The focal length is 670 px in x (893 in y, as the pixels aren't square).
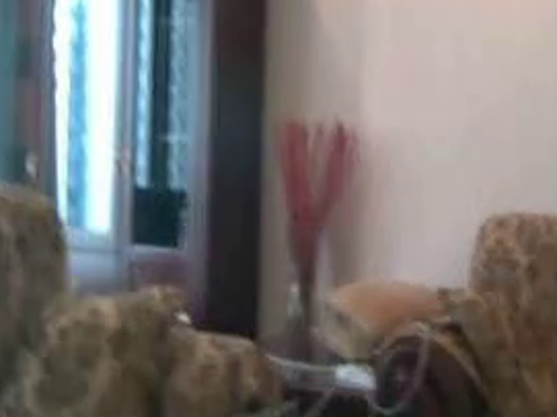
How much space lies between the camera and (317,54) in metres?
3.265

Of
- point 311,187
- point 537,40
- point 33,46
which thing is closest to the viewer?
point 537,40

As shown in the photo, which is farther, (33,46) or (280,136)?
(33,46)

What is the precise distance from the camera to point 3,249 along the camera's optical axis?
6.389ft

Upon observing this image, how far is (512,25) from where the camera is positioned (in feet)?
9.058

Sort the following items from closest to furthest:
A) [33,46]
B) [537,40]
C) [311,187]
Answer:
[537,40]
[311,187]
[33,46]

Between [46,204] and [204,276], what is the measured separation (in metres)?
1.087

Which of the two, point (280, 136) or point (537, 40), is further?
point (280, 136)

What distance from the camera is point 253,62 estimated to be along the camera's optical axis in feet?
10.887

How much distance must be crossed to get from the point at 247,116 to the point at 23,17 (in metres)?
1.296

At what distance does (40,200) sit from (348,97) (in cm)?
152.9

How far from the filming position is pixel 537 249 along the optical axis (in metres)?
2.388

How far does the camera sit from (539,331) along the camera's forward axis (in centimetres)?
232.2

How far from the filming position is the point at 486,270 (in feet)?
8.133

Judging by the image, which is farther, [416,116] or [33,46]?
[33,46]

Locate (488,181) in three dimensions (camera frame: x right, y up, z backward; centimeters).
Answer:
(90.2, 8.9, -279.5)

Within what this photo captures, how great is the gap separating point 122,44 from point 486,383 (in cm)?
217.3

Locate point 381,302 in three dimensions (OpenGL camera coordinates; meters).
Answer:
(0.390, -0.267, -2.525)

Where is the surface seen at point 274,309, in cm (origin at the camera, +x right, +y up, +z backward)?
(-0.9, -36.4, -334.4)

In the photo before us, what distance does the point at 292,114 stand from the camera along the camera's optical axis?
332.4 centimetres

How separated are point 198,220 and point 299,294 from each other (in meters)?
0.500

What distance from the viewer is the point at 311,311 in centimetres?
302.8

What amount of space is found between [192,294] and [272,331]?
1.519 ft
